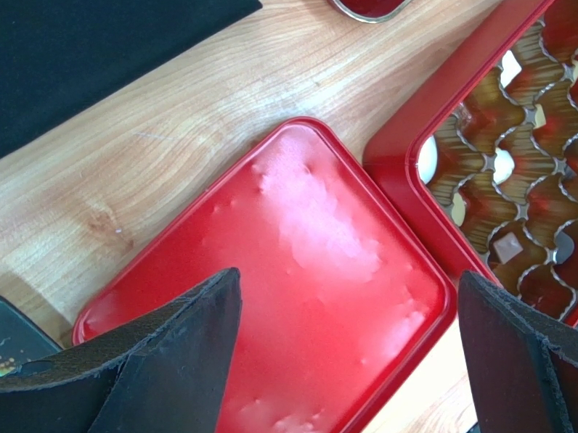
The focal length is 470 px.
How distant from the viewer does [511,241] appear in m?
0.30

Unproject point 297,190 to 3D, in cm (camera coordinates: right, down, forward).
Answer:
(0.6, -1.6, 29.0)

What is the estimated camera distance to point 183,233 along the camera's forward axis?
0.27m

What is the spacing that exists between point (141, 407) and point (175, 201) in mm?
197

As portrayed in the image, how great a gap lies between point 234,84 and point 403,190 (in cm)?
11.4

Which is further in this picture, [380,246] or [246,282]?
[380,246]

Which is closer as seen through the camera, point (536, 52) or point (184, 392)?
point (184, 392)

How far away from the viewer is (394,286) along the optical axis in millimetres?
320

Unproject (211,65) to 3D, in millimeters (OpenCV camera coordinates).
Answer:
(-41, -83, 268)

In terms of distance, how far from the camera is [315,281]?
302 millimetres

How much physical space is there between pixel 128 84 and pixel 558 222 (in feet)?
0.94

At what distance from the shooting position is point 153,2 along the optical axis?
245 mm

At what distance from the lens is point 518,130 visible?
0.30m

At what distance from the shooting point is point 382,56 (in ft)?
0.98

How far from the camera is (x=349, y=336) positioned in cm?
31.5

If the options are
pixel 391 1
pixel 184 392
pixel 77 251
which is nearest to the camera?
pixel 184 392

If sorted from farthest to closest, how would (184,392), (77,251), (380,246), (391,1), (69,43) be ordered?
(380,246)
(391,1)
(77,251)
(69,43)
(184,392)

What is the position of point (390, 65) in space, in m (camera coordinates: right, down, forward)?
(0.066, -0.098, 0.300)

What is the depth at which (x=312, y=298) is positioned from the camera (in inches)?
11.92

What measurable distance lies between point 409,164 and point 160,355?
196 millimetres

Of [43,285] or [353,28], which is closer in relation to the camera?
[43,285]

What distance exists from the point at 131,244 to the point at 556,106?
29.0cm

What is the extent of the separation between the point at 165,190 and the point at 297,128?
8.4 cm
